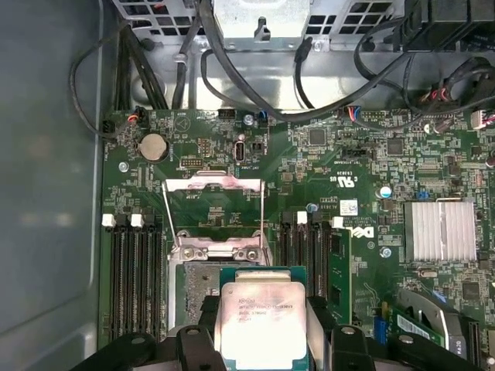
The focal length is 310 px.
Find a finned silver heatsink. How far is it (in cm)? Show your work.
Pixel: (441, 229)
Opposite edges: (405, 232), (475, 230)
Span in pixels = √((475 - 405)² + (232 - 230)²) = 70 px
True span ≈ 4.6 cm
Depth = focal length × true span / span in pixels = 310 × 4.6 / 70 = 20.4 cm
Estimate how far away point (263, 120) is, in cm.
21.9
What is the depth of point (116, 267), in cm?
22.3
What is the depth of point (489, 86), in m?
0.222
